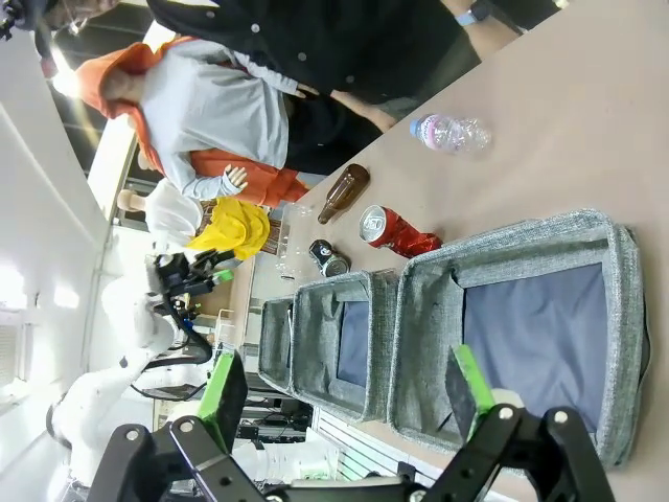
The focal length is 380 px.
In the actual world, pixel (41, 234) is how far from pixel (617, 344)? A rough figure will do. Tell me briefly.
Somewhere around 373 cm.
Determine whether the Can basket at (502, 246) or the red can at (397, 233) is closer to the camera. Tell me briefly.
The Can basket, I think.
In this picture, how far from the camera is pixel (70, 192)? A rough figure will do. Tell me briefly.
Looks like 320 cm.
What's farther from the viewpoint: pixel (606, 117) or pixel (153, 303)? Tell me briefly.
Pixel (153, 303).
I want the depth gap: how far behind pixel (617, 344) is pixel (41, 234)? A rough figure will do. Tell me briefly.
Around 243 cm deeper.
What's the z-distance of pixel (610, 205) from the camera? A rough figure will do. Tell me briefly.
30 cm or so.
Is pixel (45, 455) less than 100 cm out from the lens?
No.
